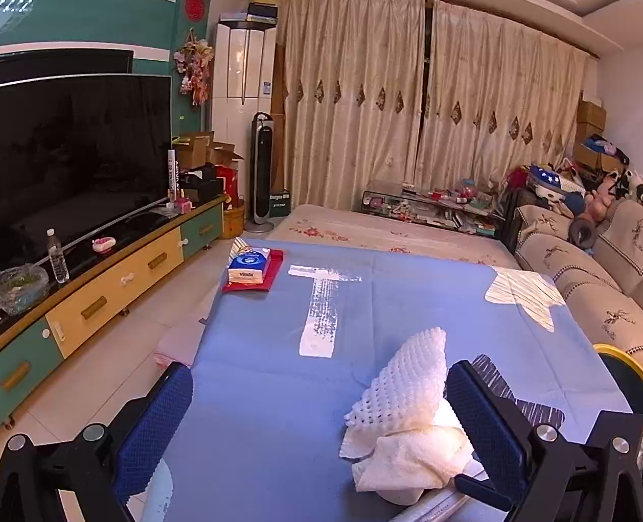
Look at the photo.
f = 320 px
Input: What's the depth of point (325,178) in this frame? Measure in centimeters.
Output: approx. 288.8 centimeters
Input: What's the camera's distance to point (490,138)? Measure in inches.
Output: approx. 96.1 inches
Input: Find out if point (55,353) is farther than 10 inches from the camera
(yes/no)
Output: yes
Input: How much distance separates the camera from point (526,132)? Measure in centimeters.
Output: approx. 228.4 centimeters
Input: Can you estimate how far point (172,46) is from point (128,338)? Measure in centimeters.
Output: approx. 204.4 centimeters
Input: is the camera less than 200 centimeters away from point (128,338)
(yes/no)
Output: yes
